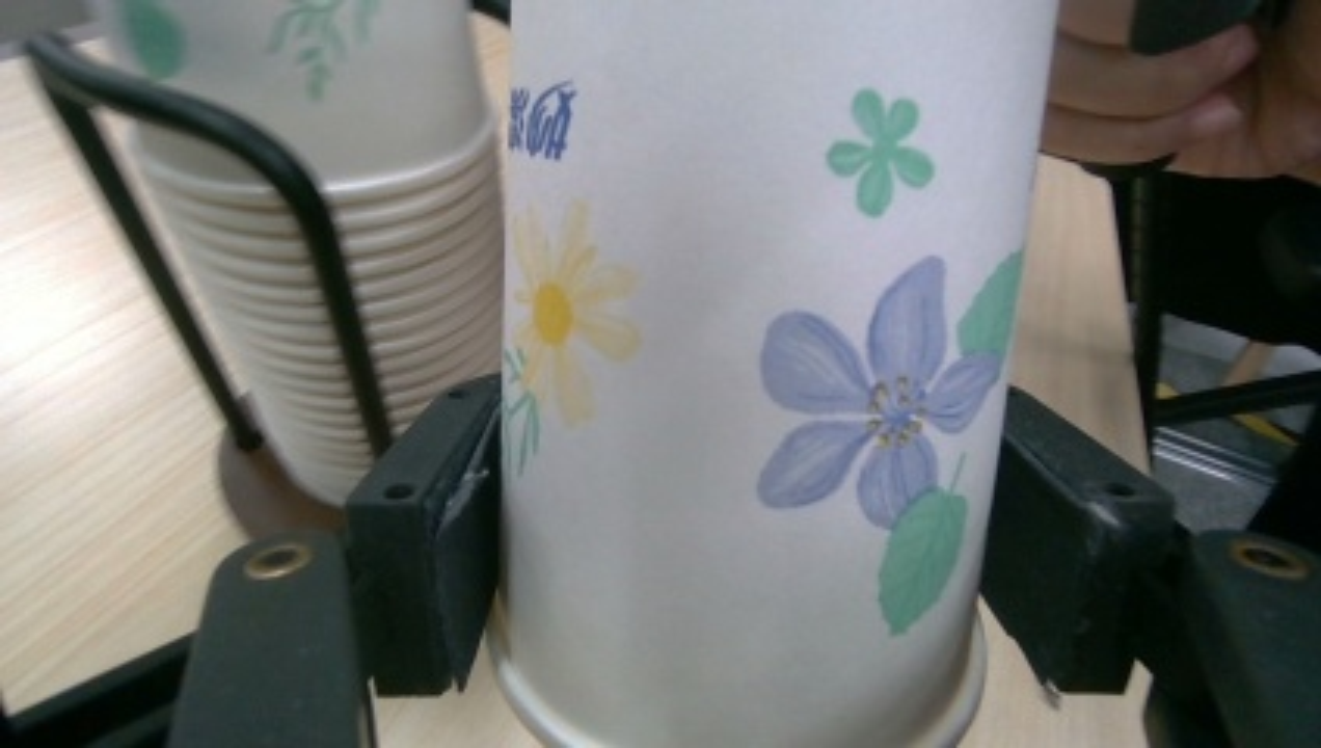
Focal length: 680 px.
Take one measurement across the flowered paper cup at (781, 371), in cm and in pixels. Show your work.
Physical span ≈ 4.6 cm
Endpoints: (505, 363), (1003, 379)
Span in the image = √((1003 - 505)² + (379 - 363)²) = 498 px
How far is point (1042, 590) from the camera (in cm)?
6.6
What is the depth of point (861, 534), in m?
0.06
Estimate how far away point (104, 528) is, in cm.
18.8
